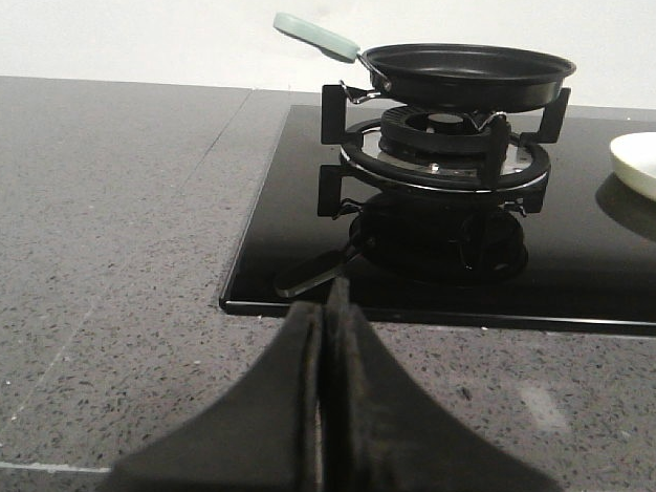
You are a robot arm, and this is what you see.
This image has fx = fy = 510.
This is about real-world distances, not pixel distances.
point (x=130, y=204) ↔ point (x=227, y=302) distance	148mm
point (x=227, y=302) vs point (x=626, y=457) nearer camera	Point (x=626, y=457)
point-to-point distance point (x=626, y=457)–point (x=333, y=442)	146mm
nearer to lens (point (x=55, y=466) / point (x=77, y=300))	Point (x=55, y=466)
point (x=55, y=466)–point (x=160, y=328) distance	73mm
